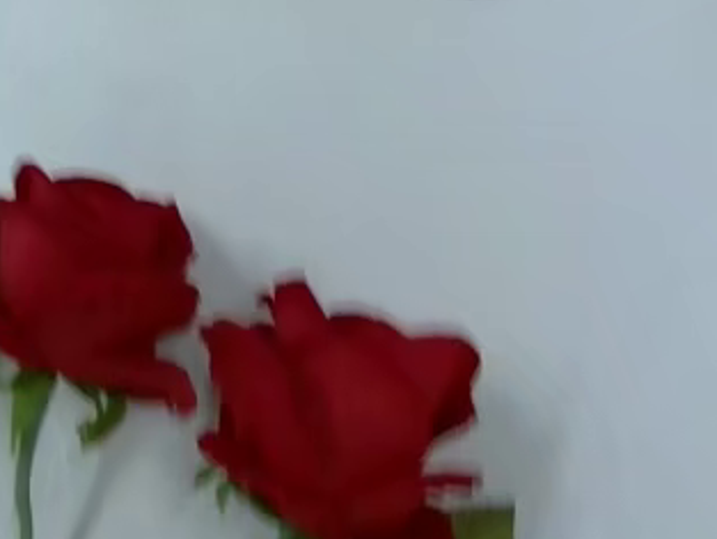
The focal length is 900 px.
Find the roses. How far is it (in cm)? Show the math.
Location: (81, 278)
Edge pixels: (48, 370), (98, 179)
Apparent size = √((98 − 48)² + (370 − 179)²) = 197 px
Actual size ≈ 5.9 cm
Depth = focal length × actual size ÷ apparent size = 900 × 5.9 ÷ 197 = 27.0 cm
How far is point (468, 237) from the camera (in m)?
0.297
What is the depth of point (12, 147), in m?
0.347
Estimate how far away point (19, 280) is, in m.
0.252
